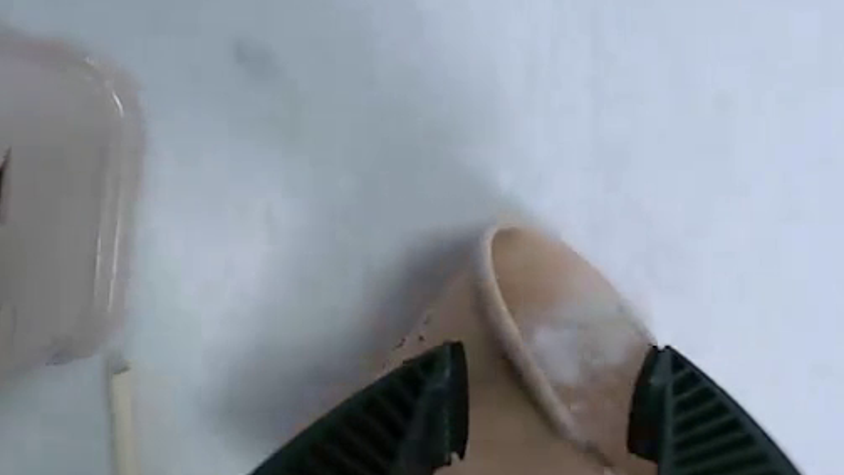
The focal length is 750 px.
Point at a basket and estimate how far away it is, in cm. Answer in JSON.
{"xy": [44, 212], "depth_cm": 14.2}
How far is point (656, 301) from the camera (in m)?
0.18
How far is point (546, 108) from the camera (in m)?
0.17
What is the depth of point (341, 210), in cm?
17.7
